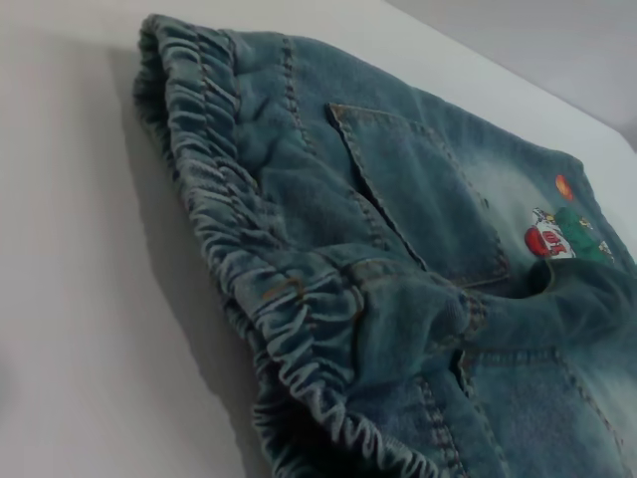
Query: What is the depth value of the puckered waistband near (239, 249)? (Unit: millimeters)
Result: 227
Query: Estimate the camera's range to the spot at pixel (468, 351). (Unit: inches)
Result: 11.7
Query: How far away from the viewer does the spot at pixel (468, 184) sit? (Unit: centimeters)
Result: 42.0
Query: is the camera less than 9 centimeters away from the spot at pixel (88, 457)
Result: no
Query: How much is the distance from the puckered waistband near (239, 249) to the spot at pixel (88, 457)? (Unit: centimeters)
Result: 8.6
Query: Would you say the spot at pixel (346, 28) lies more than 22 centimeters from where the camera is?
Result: yes
